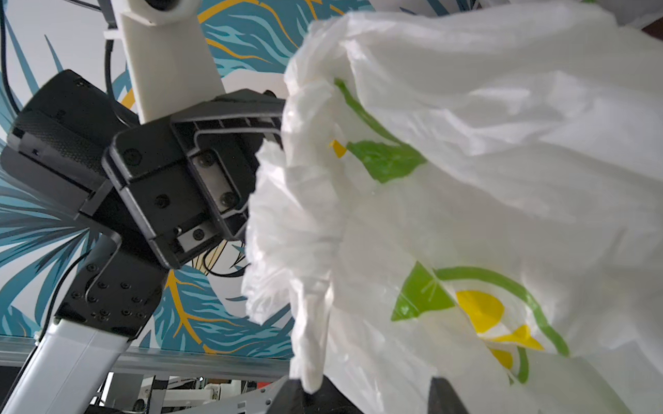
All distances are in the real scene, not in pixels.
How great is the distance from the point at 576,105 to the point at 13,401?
1.342ft

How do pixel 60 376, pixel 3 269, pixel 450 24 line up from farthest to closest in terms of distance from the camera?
pixel 3 269
pixel 60 376
pixel 450 24

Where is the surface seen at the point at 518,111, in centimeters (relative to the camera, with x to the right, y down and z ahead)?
(4.1, -1.9, 7.1)

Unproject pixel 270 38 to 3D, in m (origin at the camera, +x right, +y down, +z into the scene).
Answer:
(-0.092, -0.246, 0.548)

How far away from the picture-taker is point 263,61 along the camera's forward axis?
55.8 cm

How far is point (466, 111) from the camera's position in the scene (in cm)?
7.8

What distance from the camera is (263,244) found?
106 mm

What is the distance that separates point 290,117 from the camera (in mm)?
103

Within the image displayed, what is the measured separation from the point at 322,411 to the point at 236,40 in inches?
19.25

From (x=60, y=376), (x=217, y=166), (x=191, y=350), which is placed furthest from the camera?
(x=191, y=350)

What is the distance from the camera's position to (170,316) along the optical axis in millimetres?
707

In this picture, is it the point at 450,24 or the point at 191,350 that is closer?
the point at 450,24

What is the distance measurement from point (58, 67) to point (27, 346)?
45.5 centimetres

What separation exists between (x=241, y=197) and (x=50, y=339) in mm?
210

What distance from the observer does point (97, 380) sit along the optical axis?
29.9cm

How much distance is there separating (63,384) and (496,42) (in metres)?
0.367

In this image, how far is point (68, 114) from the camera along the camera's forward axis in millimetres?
220

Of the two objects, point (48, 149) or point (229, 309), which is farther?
point (229, 309)

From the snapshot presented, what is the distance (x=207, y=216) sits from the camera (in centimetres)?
19.4

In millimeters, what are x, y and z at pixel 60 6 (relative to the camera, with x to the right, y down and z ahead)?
(-351, -245, 483)

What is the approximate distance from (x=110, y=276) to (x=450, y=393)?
25.3cm

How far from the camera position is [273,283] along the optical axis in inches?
4.23
